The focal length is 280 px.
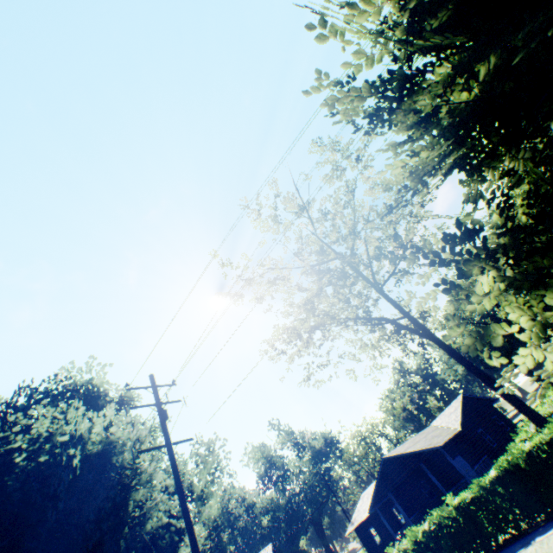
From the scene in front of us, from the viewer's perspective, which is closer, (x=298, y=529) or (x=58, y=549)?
(x=58, y=549)

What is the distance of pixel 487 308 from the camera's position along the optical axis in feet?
5.57

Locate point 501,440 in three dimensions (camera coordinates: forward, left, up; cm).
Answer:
(2714, -2209, -1607)

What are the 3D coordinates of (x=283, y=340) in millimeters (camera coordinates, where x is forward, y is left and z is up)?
(26125, -694, -6082)

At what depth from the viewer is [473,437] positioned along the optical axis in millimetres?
25703

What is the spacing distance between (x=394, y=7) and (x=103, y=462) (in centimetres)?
2238

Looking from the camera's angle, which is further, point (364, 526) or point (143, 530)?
point (364, 526)

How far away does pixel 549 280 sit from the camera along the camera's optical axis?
1.88 metres

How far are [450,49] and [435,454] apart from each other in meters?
35.2

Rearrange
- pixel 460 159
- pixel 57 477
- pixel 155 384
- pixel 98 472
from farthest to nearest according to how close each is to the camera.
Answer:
pixel 98 472 → pixel 57 477 → pixel 155 384 → pixel 460 159

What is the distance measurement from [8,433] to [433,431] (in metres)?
34.2

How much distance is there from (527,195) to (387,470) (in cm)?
3216

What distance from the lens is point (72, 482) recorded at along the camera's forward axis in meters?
15.0

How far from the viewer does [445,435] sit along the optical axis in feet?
80.7

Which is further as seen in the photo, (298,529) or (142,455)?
(298,529)

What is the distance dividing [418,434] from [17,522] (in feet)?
109

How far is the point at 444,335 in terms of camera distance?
167 cm

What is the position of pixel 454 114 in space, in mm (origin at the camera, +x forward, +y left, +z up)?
(2250, -1452, 1318)

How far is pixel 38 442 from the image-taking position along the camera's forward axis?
14.5 meters

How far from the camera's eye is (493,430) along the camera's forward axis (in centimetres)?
2798

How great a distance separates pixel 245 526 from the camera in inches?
2948

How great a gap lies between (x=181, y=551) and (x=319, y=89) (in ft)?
114

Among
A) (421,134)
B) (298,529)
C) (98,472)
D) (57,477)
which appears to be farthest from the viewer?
(298,529)
